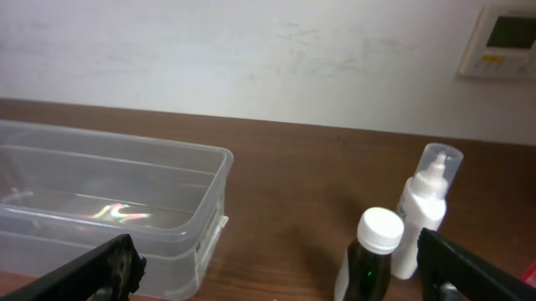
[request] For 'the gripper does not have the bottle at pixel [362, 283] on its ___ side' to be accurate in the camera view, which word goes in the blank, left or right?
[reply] left
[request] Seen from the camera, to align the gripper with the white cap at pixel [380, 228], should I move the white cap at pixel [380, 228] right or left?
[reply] left
